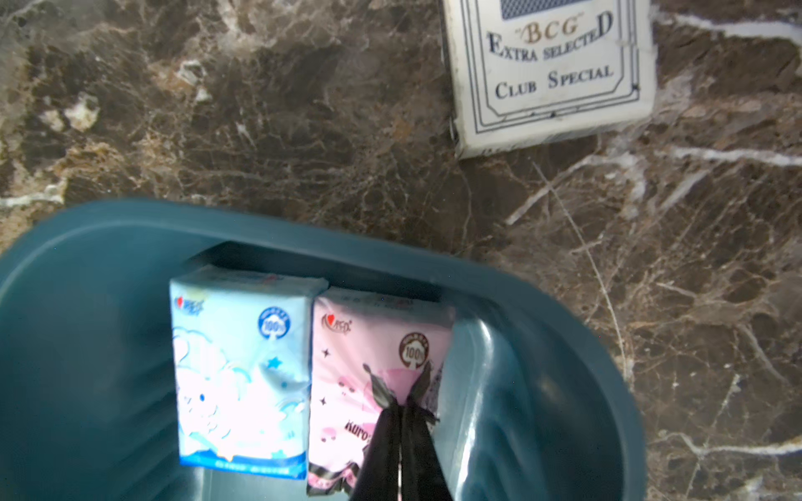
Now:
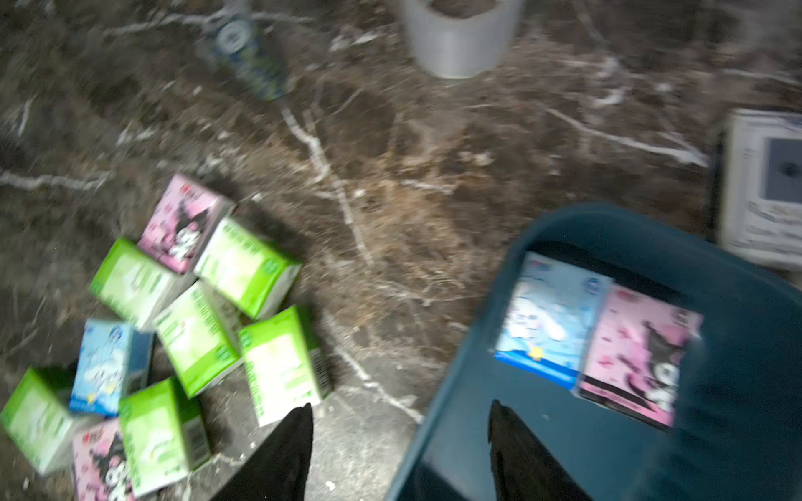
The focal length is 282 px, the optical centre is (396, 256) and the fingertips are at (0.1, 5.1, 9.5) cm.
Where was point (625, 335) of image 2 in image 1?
[348, 388]
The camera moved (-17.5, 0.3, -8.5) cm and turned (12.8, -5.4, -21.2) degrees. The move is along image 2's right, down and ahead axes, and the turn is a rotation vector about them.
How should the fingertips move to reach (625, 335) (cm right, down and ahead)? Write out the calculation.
Same point in image 1: (348, 388)
Lens distortion: small
With the camera's turn undone = (348, 388) rotated by (-12.8, 5.4, 21.2) degrees = (308, 444)
Disparity in x = 308 - 625 = -317 px
Pixels from centre = 308 - 396 = -88 px
Depth = (focal length × move right - pixels from centre × move ahead) / disparity = (282 × (-17.5) - (-88) × (-8.5)) / (-317) = (-4935 - 748) / (-317) = -5683 / (-317) = 17.9 cm
Right of the camera ≈ 14.5 cm
Down from the camera ≈ 4.6 cm
Offset = (right, down, depth) - fingertips = (14.5, 4.6, 17.9) - (0.1, 5.1, 9.5) = (14.4, -0.5, 8.4) cm
Would the fingertips close on that exact spot? no
